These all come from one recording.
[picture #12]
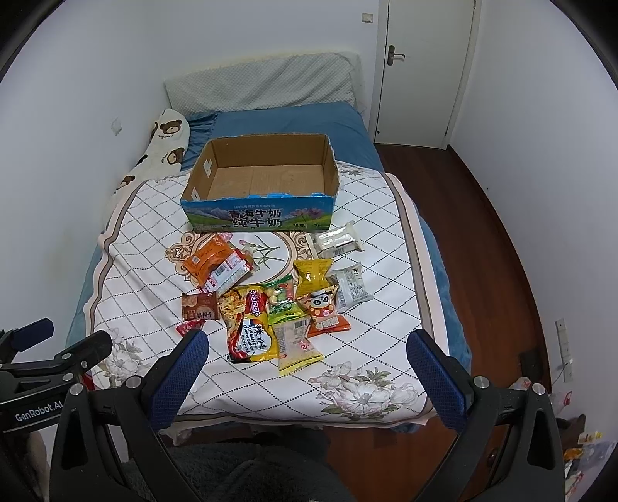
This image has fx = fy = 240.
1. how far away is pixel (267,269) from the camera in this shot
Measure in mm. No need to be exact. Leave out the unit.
516
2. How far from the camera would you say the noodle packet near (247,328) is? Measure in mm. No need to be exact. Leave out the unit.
460
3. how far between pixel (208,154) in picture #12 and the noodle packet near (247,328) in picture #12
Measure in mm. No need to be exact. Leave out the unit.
465
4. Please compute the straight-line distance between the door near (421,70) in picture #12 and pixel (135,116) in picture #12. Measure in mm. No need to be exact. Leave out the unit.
2155
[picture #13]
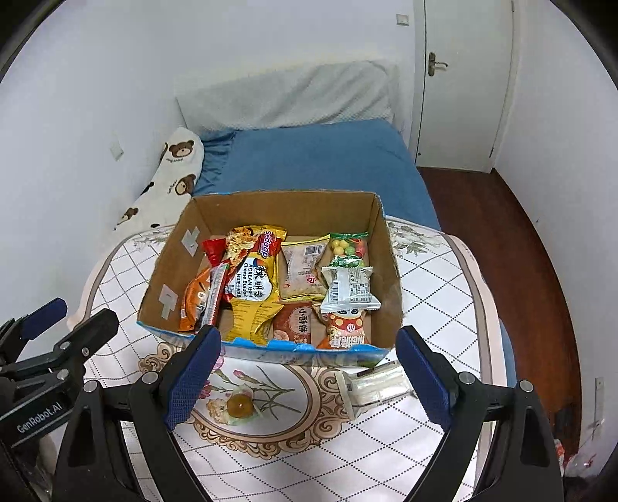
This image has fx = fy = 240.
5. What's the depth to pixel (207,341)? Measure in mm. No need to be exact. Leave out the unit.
93
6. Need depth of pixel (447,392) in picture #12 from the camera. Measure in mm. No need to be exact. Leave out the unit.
77
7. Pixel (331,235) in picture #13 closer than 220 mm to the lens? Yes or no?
no
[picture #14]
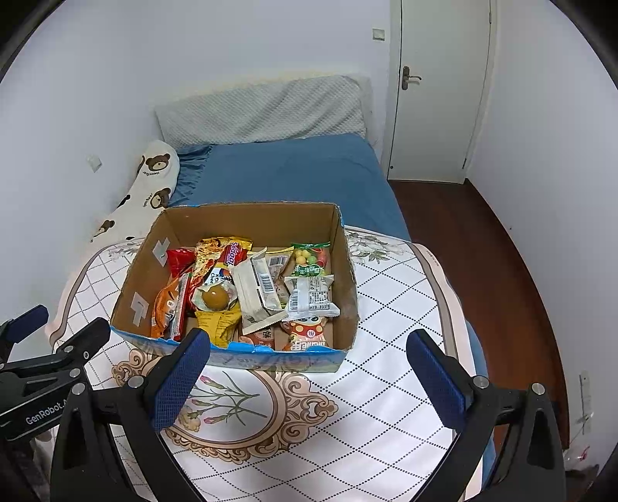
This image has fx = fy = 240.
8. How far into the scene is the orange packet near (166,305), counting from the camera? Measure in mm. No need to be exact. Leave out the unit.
328
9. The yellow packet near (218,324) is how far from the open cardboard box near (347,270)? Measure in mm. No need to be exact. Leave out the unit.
194
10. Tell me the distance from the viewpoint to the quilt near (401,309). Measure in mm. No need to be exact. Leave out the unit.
368
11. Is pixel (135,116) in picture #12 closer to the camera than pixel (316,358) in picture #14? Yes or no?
no
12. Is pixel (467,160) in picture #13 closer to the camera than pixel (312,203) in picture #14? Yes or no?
no
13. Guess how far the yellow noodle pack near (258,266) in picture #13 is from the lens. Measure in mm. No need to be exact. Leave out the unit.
370
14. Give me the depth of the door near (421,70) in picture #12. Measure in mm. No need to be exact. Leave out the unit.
1309
